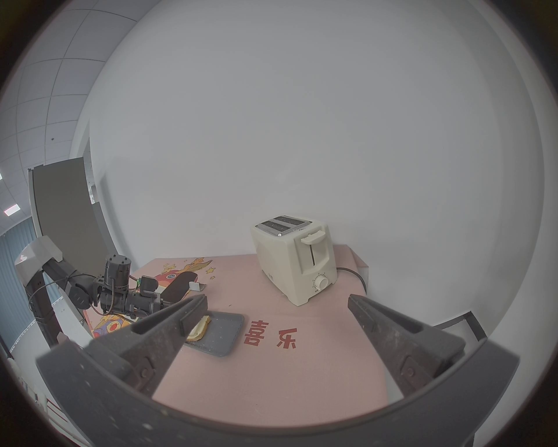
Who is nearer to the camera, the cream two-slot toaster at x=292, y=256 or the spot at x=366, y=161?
The cream two-slot toaster at x=292, y=256.
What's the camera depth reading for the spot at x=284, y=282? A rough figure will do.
313 mm.
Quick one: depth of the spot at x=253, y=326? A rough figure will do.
280 mm.
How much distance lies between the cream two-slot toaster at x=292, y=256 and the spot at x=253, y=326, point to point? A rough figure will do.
175 mm.
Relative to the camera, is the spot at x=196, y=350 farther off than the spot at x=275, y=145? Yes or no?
No.
